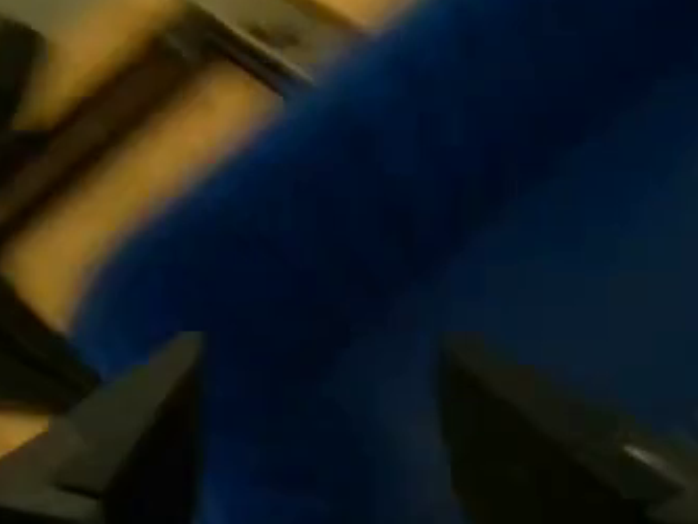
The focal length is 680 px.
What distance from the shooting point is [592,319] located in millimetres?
407

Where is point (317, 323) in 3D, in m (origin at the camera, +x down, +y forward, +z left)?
(0.037, 0.406, 0.020)

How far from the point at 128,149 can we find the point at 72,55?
0.147 metres

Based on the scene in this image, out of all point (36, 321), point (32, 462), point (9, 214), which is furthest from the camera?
point (9, 214)

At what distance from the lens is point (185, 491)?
9.4cm

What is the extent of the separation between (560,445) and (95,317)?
0.239 m

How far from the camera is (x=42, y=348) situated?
0.188 metres

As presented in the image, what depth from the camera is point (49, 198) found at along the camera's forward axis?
1.822 ft

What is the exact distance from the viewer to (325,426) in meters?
0.417

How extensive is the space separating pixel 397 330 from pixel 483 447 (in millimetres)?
344

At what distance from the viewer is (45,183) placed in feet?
1.832

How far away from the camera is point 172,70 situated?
0.601 meters

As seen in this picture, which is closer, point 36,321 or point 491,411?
point 491,411

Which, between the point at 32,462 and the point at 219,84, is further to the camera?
the point at 219,84

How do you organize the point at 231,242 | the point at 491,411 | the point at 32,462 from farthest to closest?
the point at 231,242 → the point at 491,411 → the point at 32,462

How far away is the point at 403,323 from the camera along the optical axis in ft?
1.421

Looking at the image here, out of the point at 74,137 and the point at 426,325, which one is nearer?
the point at 426,325

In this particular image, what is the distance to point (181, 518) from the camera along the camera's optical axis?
9.2cm

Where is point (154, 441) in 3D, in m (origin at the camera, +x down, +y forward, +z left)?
(0.020, 0.075, 0.022)

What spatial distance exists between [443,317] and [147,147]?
301 millimetres

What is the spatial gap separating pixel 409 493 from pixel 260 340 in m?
0.120

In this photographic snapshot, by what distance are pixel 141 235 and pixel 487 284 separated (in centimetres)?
22.8

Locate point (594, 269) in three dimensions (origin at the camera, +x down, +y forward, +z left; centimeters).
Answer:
(0.4, 41.2, -13.8)
